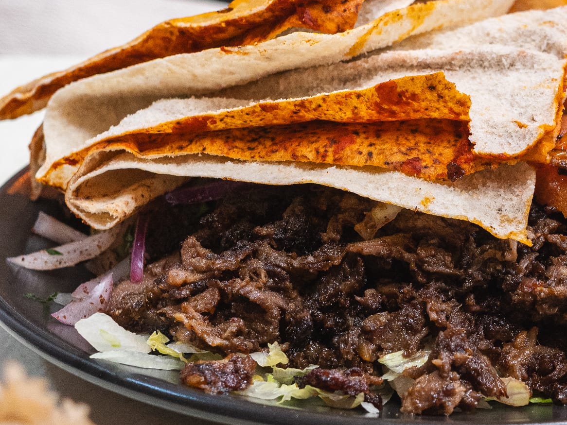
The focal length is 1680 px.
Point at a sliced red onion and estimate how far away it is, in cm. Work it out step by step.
Position in the image: (69, 251)
Edge pixels: (12, 265), (124, 229)
Size in pixels = √((124 - 12)² + (265 - 229)²) = 118 px
Actual size ≈ 3.3 cm
Depth = focal length × actual size / size in pixels = 1680 × 3.3 / 118 = 47.0 cm
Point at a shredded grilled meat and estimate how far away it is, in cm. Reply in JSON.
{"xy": [497, 290], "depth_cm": 44.6}
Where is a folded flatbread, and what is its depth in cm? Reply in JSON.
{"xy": [367, 124], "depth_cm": 45.0}
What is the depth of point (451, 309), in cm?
44.1
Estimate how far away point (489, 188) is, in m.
0.43
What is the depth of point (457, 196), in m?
0.43
